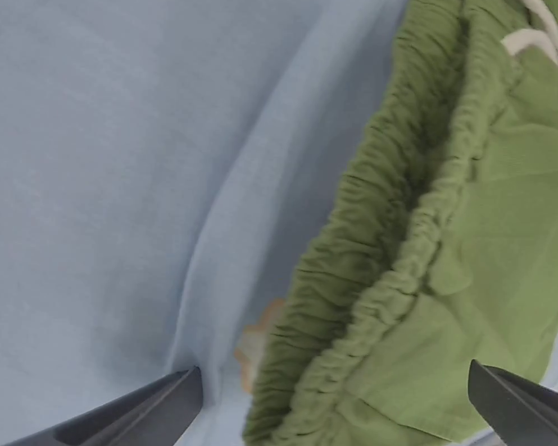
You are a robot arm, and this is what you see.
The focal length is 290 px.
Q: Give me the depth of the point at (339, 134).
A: 9.0 centimetres
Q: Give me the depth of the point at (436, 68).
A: 8.0 centimetres
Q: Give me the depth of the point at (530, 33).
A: 7.7 centimetres
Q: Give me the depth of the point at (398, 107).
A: 7.9 centimetres
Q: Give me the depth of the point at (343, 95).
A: 8.7 centimetres
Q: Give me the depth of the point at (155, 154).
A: 7.1 centimetres
